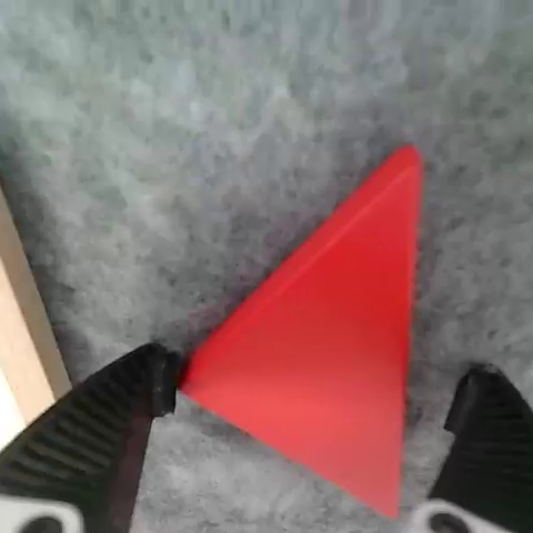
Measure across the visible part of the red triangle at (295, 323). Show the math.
Real span ~ 3.6 cm
Edges: (228, 318), (408, 332)
Apparent span = sqrt((408 - 228)**2 + (332 - 318)**2) = 181 px
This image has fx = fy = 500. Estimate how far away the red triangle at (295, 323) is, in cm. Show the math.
Depth = focal length * real span / apparent span = 500 * 3.6 / 181 = 9.9 cm
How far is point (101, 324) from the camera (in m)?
0.113
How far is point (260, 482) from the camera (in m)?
0.140
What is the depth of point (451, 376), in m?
0.113
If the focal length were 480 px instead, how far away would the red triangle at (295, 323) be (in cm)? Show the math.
Depth = focal length * real span / apparent span = 480 * 3.6 / 181 = 9.5 cm
